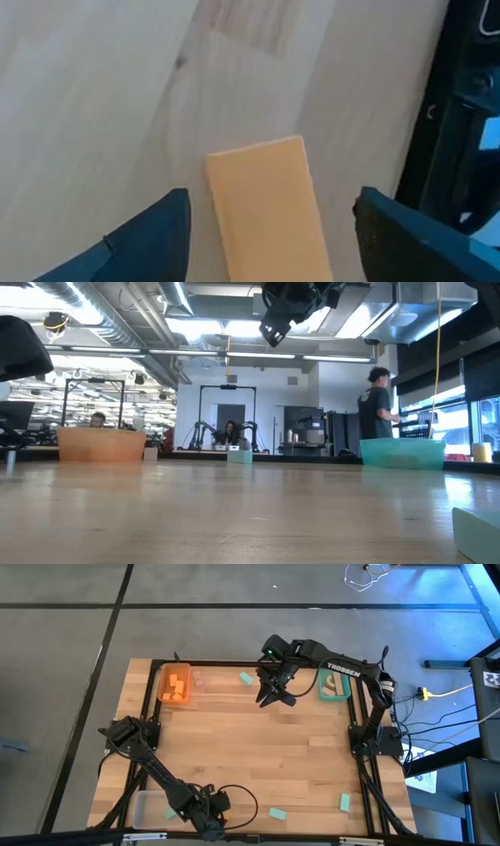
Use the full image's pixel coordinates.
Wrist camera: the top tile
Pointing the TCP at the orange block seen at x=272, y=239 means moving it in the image down.
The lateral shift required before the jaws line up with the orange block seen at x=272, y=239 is 0.003 meters to the right.
